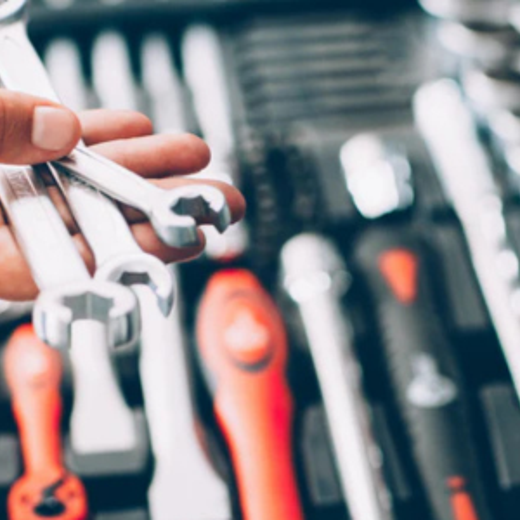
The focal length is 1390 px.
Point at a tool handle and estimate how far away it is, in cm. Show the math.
Position in the image: (35, 399)
Edge pixels: (25, 325), (45, 470)
Apparent size = √((45 - 25)² + (470 - 325)²) = 146 px
Actual size ≈ 7.4 cm
Distance from the camera = focal length × actual size / apparent size = 1390 × 7.4 / 146 = 70.5 cm
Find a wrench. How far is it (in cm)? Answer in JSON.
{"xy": [33, 221], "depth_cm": 54.8}
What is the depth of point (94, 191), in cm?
55.9
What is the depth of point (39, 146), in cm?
54.4
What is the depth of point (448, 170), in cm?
78.3
